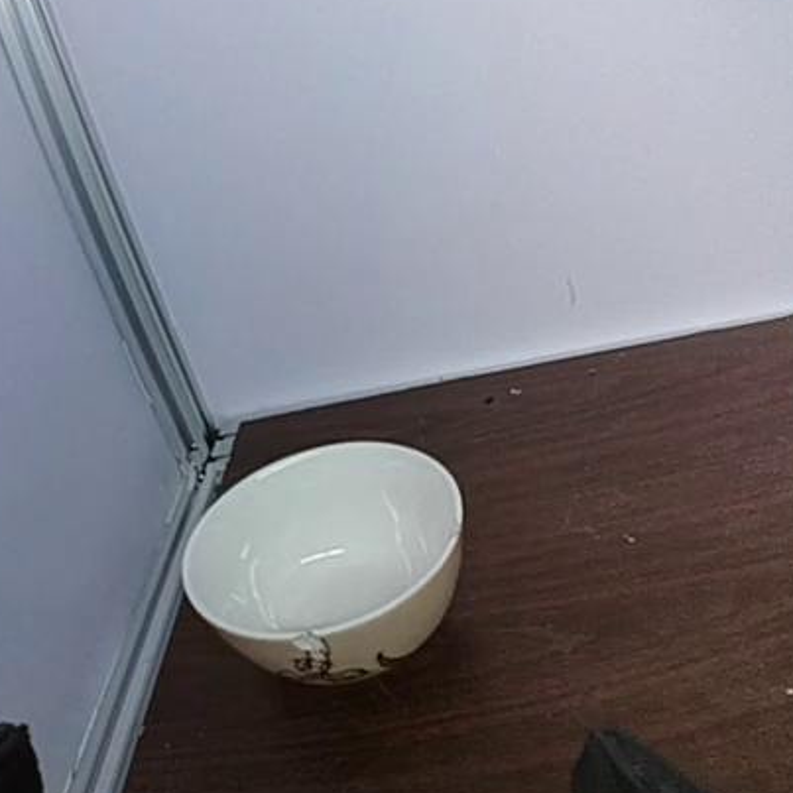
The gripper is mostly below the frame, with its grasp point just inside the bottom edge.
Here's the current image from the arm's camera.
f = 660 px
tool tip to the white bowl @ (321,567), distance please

approximately 214 mm

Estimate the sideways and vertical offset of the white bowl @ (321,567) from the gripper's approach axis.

right by 5 mm and down by 98 mm

